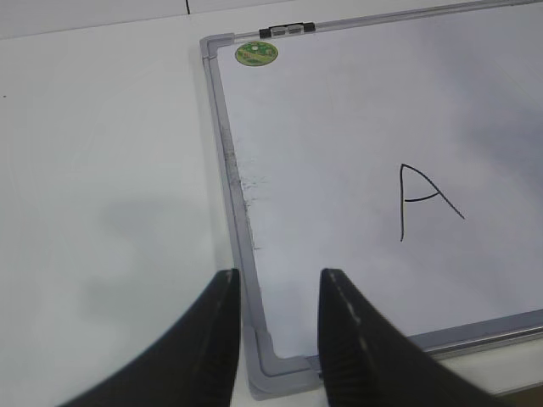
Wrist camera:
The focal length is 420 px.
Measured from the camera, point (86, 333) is 32.1 centimetres away.
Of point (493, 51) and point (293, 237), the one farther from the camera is point (493, 51).
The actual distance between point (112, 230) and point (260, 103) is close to 21.4 centimetres.
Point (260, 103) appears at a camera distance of 48.0 centimetres.
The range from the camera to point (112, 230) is 38.0 centimetres.
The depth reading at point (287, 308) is 32.5 centimetres.
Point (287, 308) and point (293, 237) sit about 6.4 centimetres from each other.
